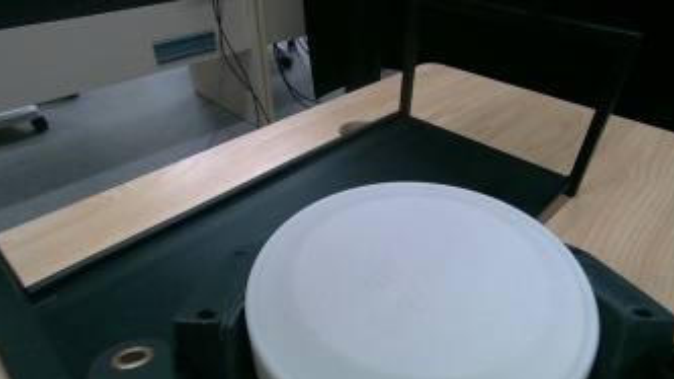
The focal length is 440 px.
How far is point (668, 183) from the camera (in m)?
0.43
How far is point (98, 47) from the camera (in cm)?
128.1
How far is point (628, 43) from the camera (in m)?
0.32
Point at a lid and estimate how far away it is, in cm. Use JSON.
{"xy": [424, 311], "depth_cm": 6.7}
